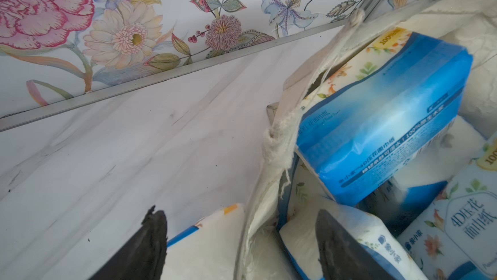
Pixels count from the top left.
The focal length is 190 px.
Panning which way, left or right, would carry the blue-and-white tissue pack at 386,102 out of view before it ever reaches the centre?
left
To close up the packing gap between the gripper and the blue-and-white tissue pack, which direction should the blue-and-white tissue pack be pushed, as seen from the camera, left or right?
left
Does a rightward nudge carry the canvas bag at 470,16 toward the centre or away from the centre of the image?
away from the centre
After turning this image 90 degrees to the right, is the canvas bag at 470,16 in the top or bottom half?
bottom
